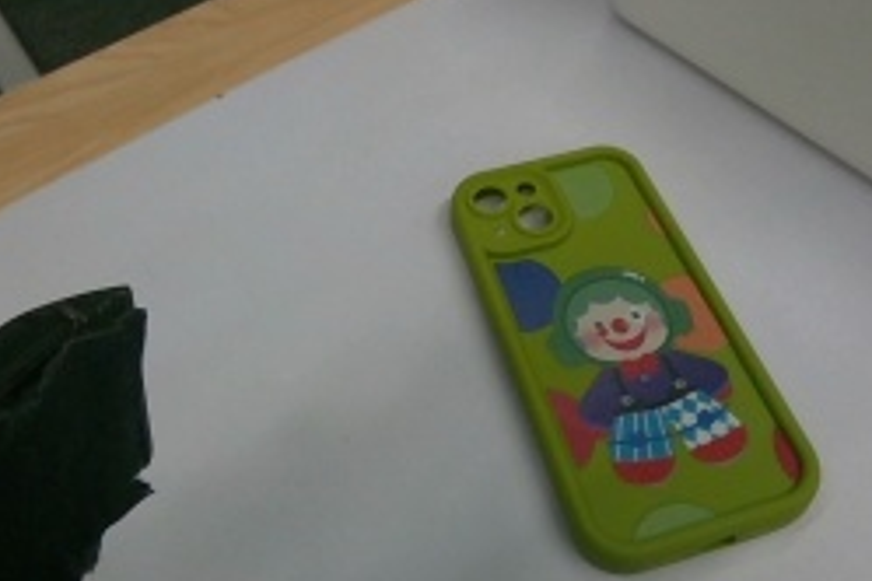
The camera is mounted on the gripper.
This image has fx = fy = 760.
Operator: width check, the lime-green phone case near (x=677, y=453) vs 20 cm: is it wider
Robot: No.
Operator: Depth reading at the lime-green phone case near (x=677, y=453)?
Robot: Roughly 22.6 cm.
